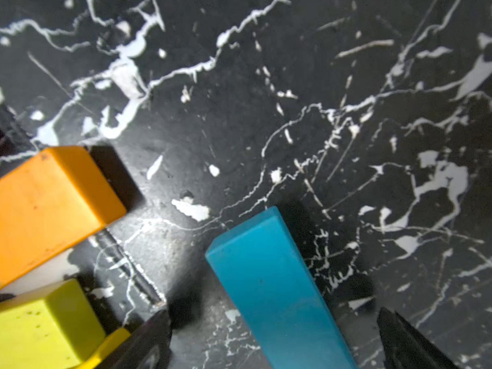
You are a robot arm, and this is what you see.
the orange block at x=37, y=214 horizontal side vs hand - Left
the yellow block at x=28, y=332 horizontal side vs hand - Left
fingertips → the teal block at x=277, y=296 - 2cm
